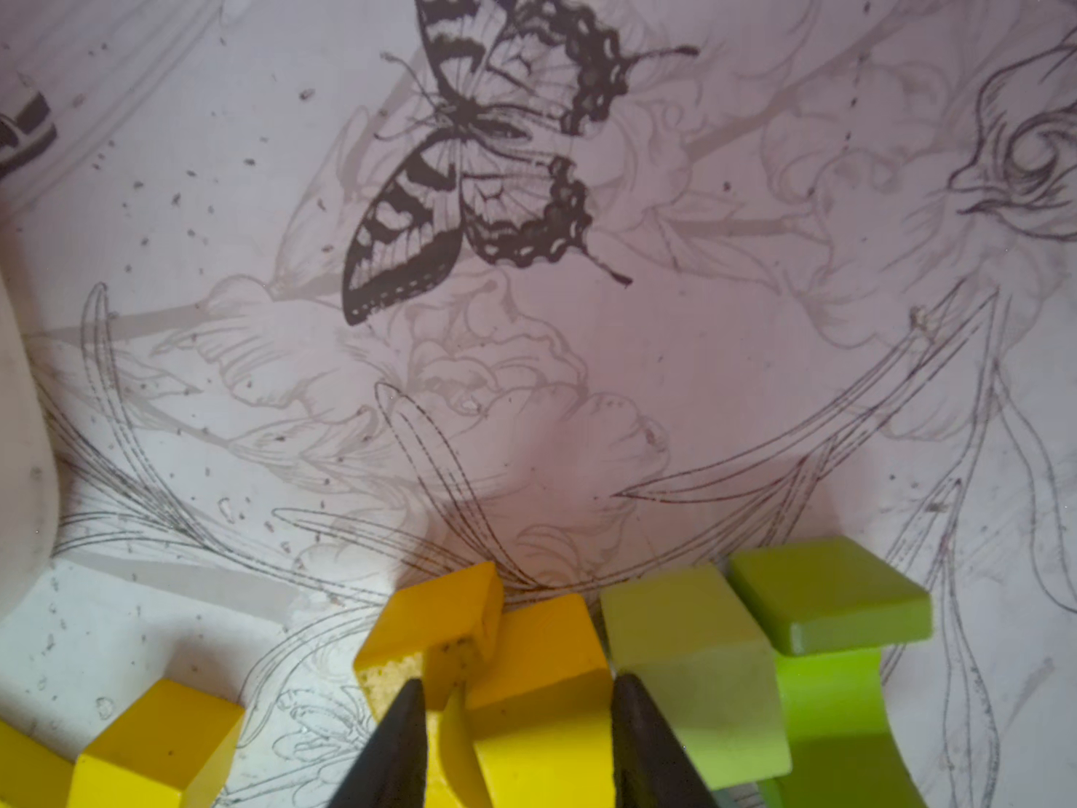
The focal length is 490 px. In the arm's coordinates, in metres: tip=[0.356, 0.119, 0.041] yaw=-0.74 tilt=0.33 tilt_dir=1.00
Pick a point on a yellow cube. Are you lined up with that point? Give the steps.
Yellow cube: at (543, 726)
Spot straight below the gripper: (521, 708)
Error right in the image ~ 0.004 m
Error up in the image ~ -0.002 m
Image right, in the arm's axes = (cos(yaw), sin(yaw)) = (cos(-0.74), sin(-0.74)) = (0.738, -0.674)
Image up, in the arm's axes = (-sin(yaw), cos(yaw)) = (0.674, 0.738)
Move = error right * image right + error up * image up = 0.004 * (0.738, -0.674) + (-0.002) * (0.674, 0.738) = (0.002, -0.004) m
Target = tip + move = (0.356, 0.119) + (0.002, -0.004) = (0.358, 0.115) m
Distance to move = sqrt(0.002**2 + (-0.004)**2) = 0.004 m
Lined up (within 0.02 m)? 0.004 < 0.02, so yes
